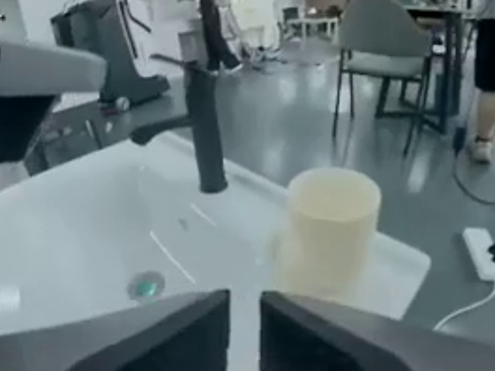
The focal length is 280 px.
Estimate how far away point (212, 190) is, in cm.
41.7
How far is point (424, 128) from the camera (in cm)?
165.2
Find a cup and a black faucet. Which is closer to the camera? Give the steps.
Cup: pixel (329, 231), depth ≈ 22.0 cm
Black faucet: pixel (199, 115), depth ≈ 36.7 cm
Compare the depths: 22.0 < 36.7
Answer: cup
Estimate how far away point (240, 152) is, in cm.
162.8
